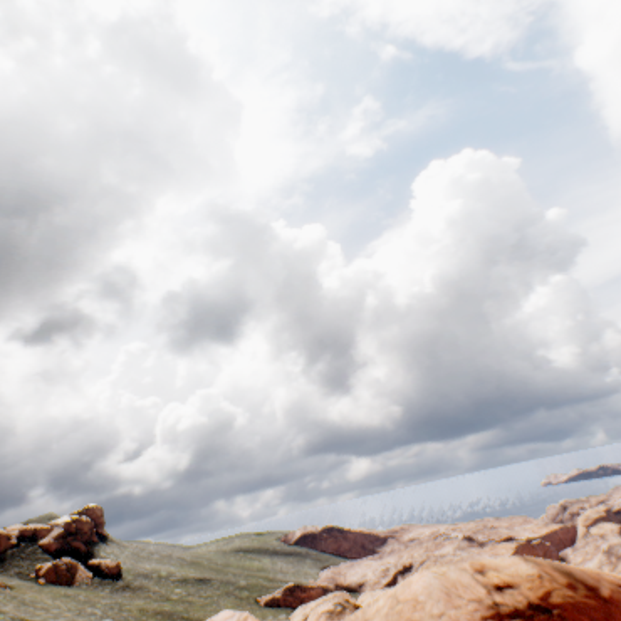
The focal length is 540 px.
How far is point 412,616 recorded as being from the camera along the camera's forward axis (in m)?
17.0

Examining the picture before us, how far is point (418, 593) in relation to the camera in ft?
58.0

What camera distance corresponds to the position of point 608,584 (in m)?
17.6

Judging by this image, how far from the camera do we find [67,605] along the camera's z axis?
7368cm

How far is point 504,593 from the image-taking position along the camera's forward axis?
17.1 meters

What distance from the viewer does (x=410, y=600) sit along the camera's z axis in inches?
693

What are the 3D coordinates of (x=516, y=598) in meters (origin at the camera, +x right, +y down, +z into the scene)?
(5.43, 7.67, 16.81)

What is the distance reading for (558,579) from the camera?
1734cm

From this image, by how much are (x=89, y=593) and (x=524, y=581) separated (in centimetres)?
8146

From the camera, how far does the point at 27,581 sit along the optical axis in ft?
263

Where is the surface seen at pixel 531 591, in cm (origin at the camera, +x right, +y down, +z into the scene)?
(588, 752, 1691)

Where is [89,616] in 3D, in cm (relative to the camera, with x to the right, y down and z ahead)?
(-2852, 3759, 7099)

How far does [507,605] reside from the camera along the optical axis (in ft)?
54.7
